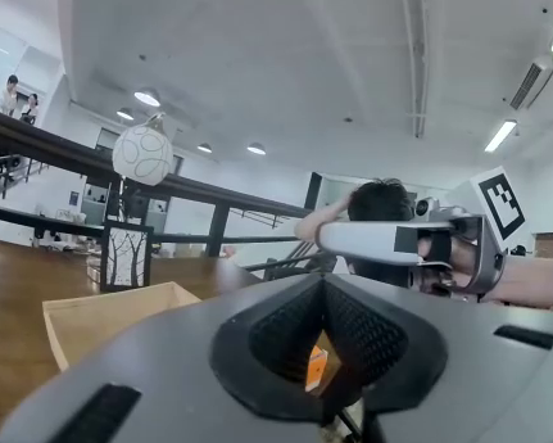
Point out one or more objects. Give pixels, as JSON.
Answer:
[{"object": "holder", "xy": [119, 321]}]

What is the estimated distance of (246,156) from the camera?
248.49 inches

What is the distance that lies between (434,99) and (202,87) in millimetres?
5104

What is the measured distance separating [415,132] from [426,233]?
4824 millimetres

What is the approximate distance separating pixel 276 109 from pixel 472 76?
4167 millimetres

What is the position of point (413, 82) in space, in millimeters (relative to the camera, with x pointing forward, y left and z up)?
(1997, -2067, 2112)

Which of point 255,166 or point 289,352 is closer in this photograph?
point 289,352

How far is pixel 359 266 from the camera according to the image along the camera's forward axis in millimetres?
151

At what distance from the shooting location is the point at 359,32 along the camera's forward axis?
1649 mm

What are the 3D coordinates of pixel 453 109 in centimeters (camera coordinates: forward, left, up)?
(220.8, -320.5, 195.7)

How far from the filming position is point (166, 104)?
498.8 cm

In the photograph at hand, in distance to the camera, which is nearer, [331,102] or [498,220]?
[498,220]

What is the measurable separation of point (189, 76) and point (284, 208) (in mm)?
4473

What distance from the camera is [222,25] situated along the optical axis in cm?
213.5

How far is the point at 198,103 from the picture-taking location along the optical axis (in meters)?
4.76

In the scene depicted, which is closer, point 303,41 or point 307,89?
point 303,41

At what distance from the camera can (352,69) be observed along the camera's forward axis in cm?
239.0

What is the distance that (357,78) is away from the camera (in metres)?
2.56
